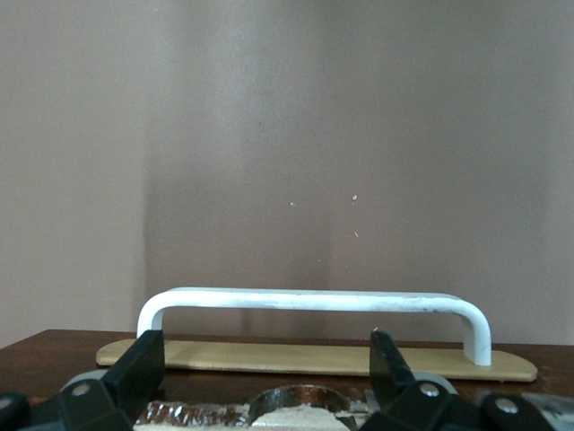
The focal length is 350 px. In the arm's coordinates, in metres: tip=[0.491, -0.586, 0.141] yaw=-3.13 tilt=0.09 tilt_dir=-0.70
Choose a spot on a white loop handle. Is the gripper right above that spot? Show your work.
White loop handle: pixel (313, 301)
Going straight down, the gripper lands at: (268, 350)
Gap right in the picture ≈ 0.021 m
Gap up in the picture ≈ 0.024 m
Picture right, in the arm's axes = (cos(yaw), sin(yaw)) = (cos(-3.13), sin(-3.13)) = (-1.000, -0.012)
Picture up, in the arm's axes = (-sin(yaw), cos(yaw)) = (0.012, -1.000)
Move = gap right × picture right + gap up × picture up = 0.021 × (-1.000, -0.012) + 0.024 × (0.012, -1.000) = (-0.021, -0.024) m
Target = tip + move = (0.491, -0.586) + (-0.021, -0.024) = (0.470, -0.610) m
Distance to move = √((-0.021)² + (-0.024)²) = 0.032 m
Lined up (within 0.02 m)? 0.032 ≥ 0.02, so no
